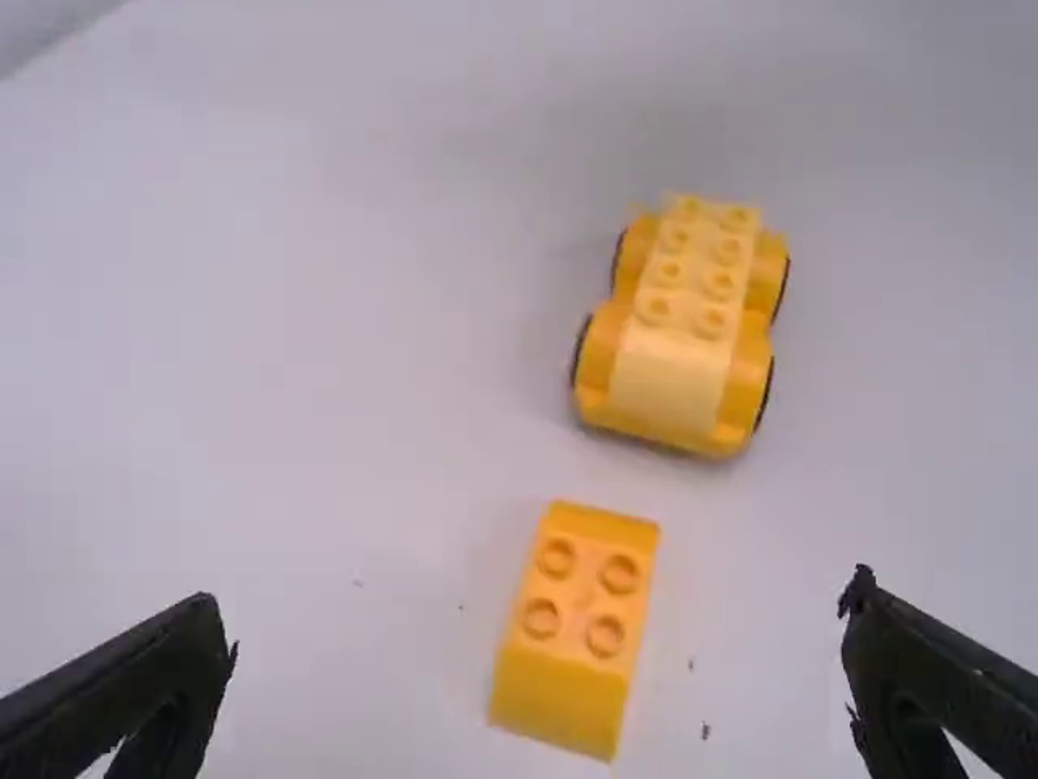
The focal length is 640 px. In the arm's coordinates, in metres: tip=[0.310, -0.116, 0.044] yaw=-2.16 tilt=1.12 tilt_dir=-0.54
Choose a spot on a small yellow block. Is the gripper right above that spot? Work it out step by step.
Small yellow block: pixel (576, 625)
Where the gripper would land: (565, 717)
Error right in the image ≈ 0.003 m
Error up in the image ≈ 0.019 m
Image right, in the arm's axes = (cos(yaw), sin(yaw)) = (cos(-2.16), sin(-2.16)) = (-0.556, -0.831)
Image up, in the arm's axes = (-sin(yaw), cos(yaw)) = (0.831, -0.556)
Move = error right × image right + error up × image up = 0.003 × (-0.556, -0.831) + 0.019 × (0.831, -0.556) = (0.014, -0.013) m
Goal = tip + move = (0.310, -0.116) + (0.014, -0.013) = (0.324, -0.129) m
Length of the move = √(0.014² + (-0.013)²) = 0.019 m
Lined up (within 0.02 m)? 0.019 < 0.02, so yes
